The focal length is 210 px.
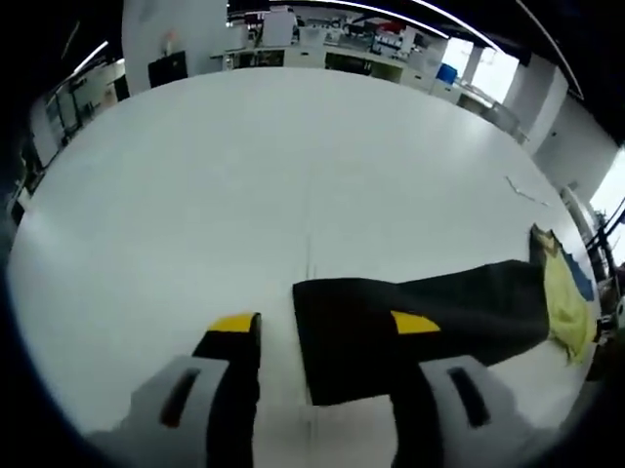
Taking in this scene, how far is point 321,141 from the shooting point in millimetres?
266

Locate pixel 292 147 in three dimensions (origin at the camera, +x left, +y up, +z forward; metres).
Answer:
(0.038, 0.105, 0.250)

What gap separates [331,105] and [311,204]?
27.7cm

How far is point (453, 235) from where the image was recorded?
196 mm

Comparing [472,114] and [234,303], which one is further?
[472,114]

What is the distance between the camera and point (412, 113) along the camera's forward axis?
16.48 inches

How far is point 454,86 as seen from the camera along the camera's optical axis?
167.2 cm

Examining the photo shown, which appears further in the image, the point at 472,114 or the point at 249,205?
the point at 472,114

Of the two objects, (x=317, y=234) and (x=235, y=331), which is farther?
(x=317, y=234)

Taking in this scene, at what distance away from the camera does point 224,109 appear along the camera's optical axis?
0.320 meters

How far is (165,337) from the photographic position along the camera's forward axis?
0.104 m

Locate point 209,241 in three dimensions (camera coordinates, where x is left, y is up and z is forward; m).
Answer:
(0.097, -0.011, 0.158)

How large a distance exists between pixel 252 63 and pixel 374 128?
4.168m

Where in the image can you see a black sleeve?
[420,312]

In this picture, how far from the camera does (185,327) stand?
114 millimetres

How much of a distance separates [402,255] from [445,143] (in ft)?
1.050

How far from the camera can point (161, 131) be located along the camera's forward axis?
272 mm

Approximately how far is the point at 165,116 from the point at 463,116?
3.169 feet
